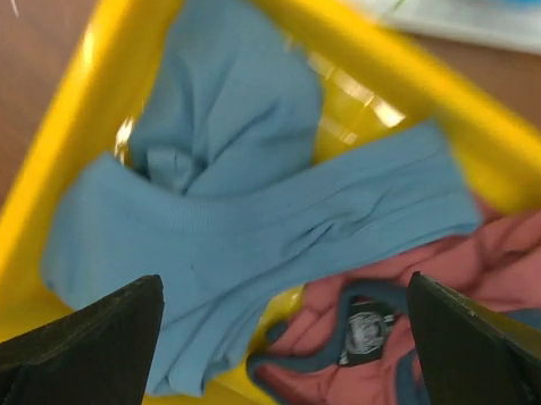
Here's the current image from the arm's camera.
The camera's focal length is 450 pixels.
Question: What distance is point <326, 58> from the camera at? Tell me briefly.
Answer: Estimated at 251 millimeters.

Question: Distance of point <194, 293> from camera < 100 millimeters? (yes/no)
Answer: No

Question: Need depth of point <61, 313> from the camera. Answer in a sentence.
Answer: It's 277 millimeters away.

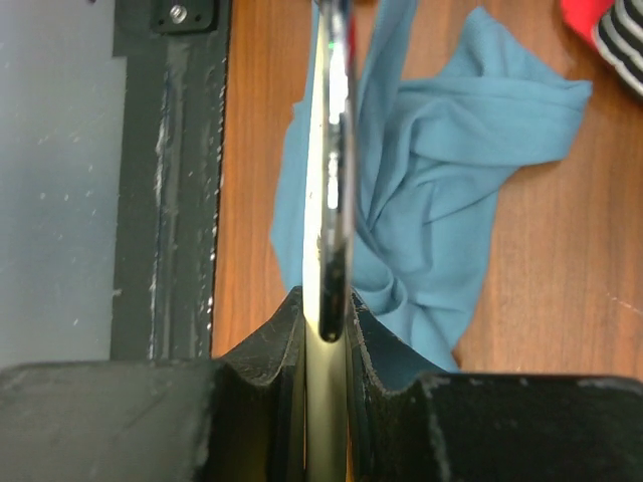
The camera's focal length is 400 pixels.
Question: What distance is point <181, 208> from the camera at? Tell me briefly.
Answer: Estimated at 374 millimeters.

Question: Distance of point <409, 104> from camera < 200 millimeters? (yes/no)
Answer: No

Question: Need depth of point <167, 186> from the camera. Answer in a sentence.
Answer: It's 378 millimeters away.

